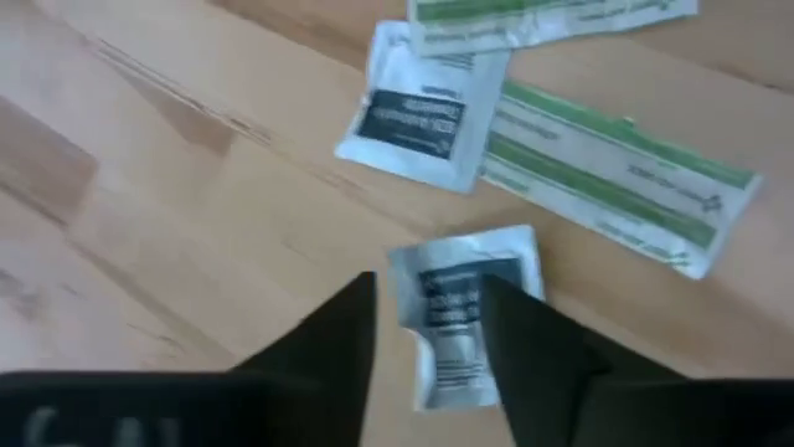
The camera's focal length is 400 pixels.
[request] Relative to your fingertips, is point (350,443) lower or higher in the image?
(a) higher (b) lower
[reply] b
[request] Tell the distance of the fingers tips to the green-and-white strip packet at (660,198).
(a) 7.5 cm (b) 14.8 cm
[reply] a
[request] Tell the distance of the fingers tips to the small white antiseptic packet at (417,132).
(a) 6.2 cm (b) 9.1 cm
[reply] a
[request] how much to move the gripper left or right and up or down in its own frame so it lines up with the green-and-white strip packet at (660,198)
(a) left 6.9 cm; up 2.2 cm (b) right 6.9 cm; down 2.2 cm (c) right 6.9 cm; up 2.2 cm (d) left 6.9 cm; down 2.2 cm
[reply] c
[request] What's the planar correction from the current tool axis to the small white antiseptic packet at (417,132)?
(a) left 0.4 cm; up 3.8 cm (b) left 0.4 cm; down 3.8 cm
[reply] a
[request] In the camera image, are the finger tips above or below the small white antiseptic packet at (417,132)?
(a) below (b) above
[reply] a
